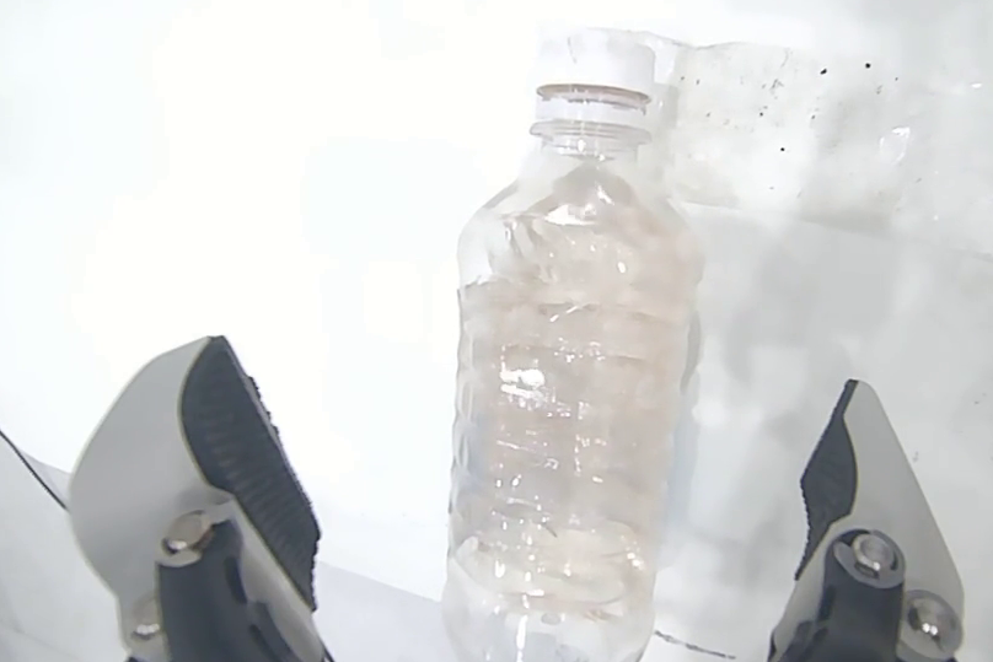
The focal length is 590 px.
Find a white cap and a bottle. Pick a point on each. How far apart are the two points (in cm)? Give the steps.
White cap: at (590, 57), depth ≈ 13.7 cm
Bottle: at (579, 264), depth ≈ 13.6 cm
Gap in the image plane ≈ 4.9 cm
Depth gap = 13.7 - 13.6 = 0.1 cm
Total distance = √(gap in the image plane² + depth gap²) = √(4.9² + 0.1²) = 4.9 cm
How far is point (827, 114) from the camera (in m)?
0.167
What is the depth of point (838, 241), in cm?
17.5
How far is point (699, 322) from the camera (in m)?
0.190
